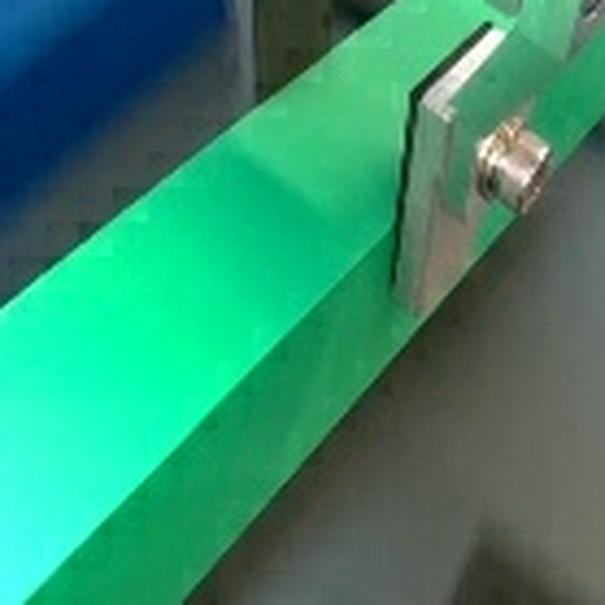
### Pixel (311, 228) is how far from the camera?
That's 14.2 cm.

### Estimate the true distance between pixel (289, 572) and pixel (541, 119).
Roughly 11.3 cm.

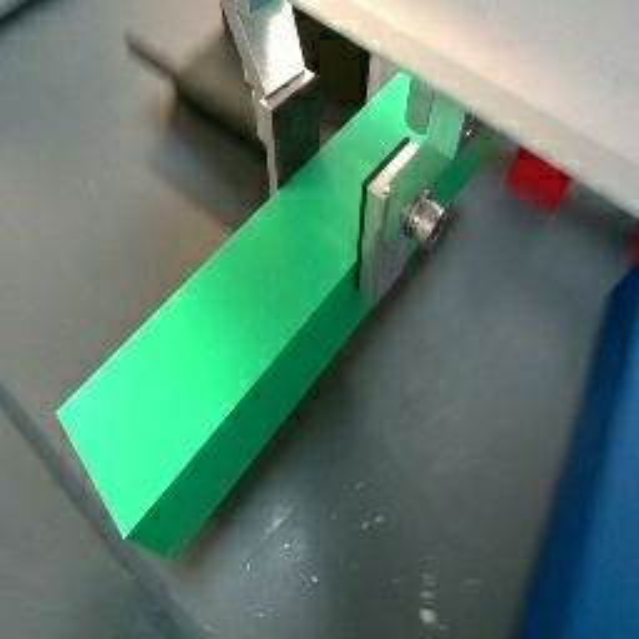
### Pixel (512, 440) is how far from the camera?
That's 17.2 cm.

### Estimate the true distance between pixel (195, 468) and pixel (512, 440).
Roughly 13.6 cm.

